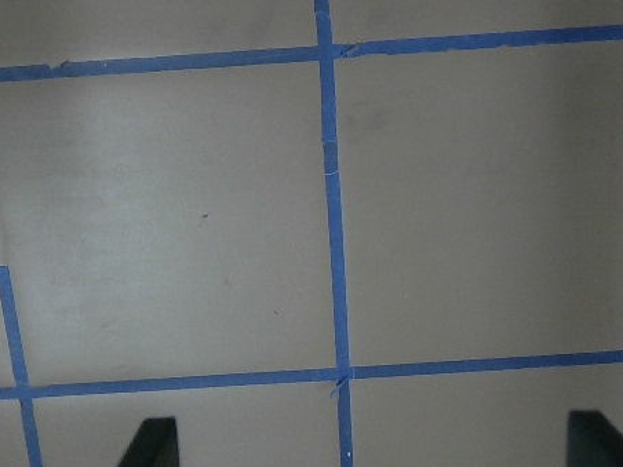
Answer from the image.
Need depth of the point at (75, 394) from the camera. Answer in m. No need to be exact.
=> ~0.50 metres
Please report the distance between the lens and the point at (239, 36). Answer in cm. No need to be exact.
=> ~43 centimetres
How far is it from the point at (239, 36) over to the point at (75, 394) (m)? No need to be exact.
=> ~0.30 metres
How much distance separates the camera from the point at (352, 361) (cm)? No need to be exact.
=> ~49 centimetres
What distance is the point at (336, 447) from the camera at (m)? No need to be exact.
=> ~0.51 metres
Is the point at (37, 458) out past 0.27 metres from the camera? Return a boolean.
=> true
